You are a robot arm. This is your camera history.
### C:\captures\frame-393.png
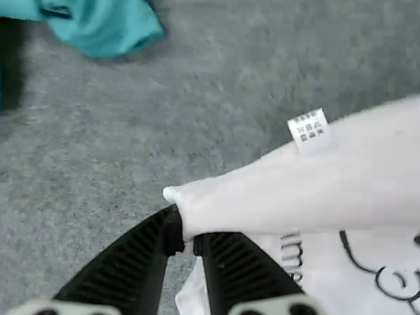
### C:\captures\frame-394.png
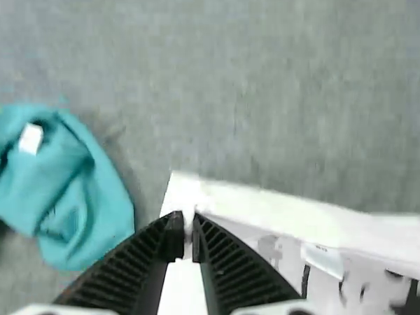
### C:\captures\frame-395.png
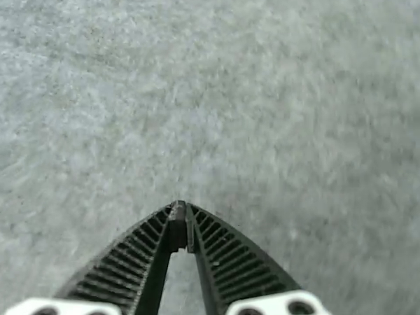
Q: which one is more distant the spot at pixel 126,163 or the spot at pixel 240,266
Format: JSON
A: {"value": "spot at pixel 126,163"}
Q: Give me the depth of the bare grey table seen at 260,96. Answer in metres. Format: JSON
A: {"value_m": 0.161}
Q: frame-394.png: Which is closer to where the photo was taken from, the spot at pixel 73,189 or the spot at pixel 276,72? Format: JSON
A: {"value": "spot at pixel 73,189"}
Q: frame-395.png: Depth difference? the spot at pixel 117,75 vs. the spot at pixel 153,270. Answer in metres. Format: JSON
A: {"value_m": 0.068}
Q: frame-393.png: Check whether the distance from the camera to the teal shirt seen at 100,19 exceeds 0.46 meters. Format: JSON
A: {"value": false}
